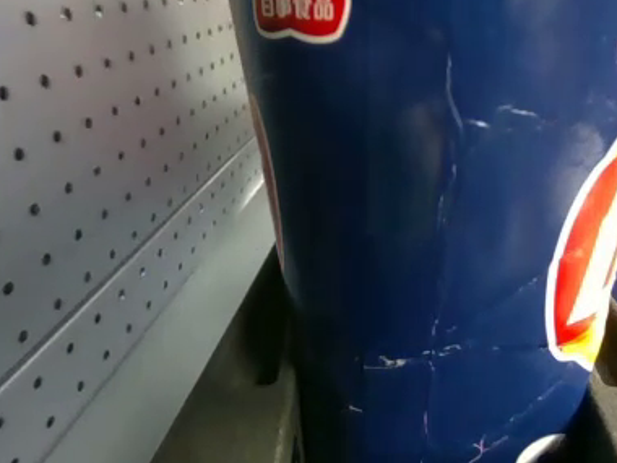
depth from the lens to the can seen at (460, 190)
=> 0.051 m
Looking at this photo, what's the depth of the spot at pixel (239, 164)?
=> 0.588 m
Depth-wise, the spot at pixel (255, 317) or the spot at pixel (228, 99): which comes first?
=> the spot at pixel (255, 317)
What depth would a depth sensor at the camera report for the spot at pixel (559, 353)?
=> 0.060 m
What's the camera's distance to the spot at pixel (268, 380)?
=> 0.071 m
